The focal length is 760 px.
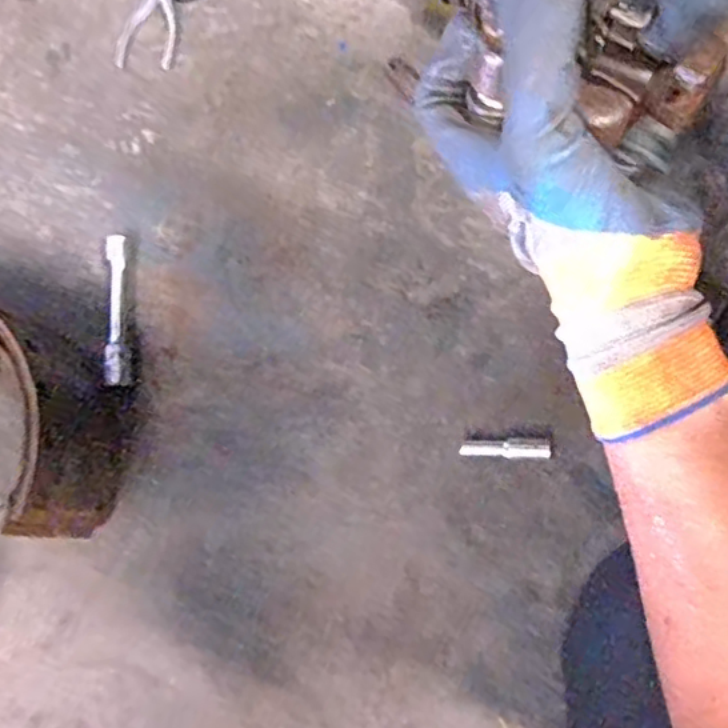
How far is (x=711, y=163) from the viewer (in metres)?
0.696

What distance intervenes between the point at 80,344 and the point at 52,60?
1.116ft

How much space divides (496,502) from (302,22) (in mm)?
543

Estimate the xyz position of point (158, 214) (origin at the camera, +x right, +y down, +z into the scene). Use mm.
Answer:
(-196, -153, 803)

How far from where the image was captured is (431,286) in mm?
718

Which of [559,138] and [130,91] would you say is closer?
[559,138]

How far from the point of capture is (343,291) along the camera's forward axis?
0.740 m

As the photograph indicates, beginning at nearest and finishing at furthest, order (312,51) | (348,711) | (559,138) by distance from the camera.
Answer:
(559,138) → (348,711) → (312,51)

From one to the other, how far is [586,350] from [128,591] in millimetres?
566

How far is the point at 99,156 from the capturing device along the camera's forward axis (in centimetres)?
83.0

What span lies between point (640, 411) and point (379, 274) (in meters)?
0.495

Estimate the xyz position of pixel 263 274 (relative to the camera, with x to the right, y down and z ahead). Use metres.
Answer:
(-0.089, -0.089, 0.760)

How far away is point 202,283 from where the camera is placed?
77.3 centimetres

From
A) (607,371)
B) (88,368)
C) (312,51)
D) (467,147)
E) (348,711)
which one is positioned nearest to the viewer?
(607,371)

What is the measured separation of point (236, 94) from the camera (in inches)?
32.23

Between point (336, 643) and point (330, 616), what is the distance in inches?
0.88

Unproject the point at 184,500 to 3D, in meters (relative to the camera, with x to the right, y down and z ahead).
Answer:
(-0.150, 0.119, 0.726)

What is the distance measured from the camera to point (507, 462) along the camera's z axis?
26.13 inches

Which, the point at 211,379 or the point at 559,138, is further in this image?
the point at 211,379

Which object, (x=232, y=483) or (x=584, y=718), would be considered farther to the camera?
(x=232, y=483)

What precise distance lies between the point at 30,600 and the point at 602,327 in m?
0.629

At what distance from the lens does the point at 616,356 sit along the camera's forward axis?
10.28 inches

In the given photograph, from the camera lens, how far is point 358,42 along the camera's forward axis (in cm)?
79.5
